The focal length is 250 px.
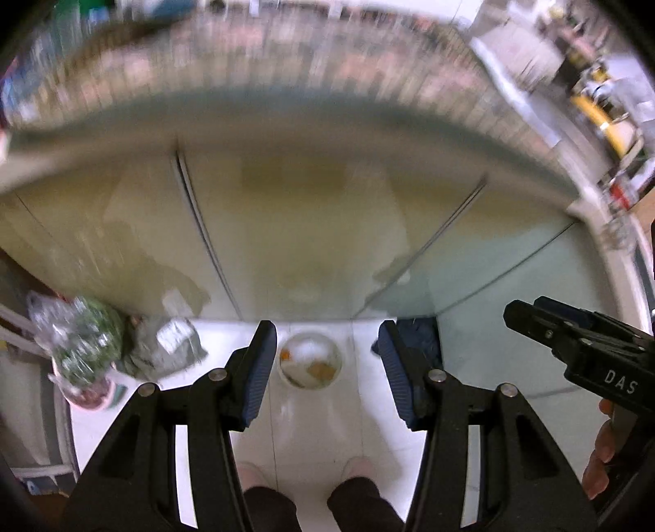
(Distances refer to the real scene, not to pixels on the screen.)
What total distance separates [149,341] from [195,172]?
2.192 ft

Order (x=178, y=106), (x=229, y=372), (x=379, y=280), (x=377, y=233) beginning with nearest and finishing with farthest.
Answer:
(x=229, y=372) < (x=178, y=106) < (x=377, y=233) < (x=379, y=280)

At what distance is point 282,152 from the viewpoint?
20.0cm

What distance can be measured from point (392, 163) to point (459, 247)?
24.8 centimetres

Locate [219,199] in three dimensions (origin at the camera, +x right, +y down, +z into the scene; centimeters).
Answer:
(-11.6, -7.0, 24.7)

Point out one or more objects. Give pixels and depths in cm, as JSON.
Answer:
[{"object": "grey sack", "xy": [168, 348], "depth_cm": 61.5}, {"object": "white tiled floor", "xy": [315, 413], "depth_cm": 67.6}]

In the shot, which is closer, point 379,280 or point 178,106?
point 178,106

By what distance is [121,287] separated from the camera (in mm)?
439

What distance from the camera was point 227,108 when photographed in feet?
0.466

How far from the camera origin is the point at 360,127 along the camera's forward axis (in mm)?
176

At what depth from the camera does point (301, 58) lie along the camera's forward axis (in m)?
0.127

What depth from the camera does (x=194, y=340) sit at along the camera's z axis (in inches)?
26.50

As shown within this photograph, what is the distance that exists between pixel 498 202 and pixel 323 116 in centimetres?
26.0

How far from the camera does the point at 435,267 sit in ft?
1.508

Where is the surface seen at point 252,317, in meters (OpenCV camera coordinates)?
(-0.219, 0.154, 0.703)

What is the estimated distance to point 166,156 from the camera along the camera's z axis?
0.590ft

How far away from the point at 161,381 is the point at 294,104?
32.71 inches

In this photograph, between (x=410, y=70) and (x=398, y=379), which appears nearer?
(x=398, y=379)
